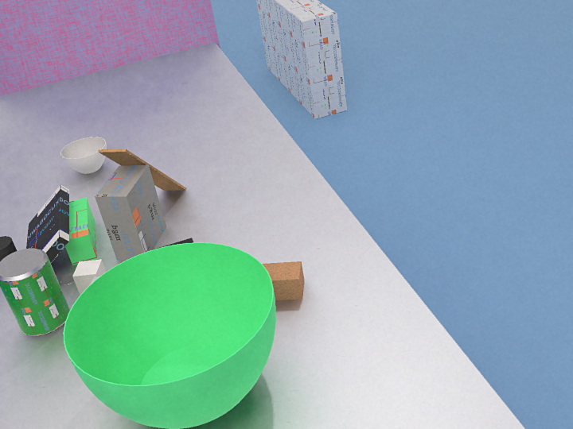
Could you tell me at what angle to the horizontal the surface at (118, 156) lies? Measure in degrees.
47
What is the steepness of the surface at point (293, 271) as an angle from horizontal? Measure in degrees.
0
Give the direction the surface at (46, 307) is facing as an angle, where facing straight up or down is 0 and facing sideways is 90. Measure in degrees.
90
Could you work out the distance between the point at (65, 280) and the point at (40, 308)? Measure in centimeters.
13.3
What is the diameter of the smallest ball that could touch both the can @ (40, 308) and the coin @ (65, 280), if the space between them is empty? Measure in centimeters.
4.4
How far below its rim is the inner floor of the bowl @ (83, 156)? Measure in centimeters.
4.7
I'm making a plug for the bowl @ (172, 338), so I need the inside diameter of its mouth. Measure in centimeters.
24.4
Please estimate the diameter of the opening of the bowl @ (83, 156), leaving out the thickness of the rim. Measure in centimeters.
9.0
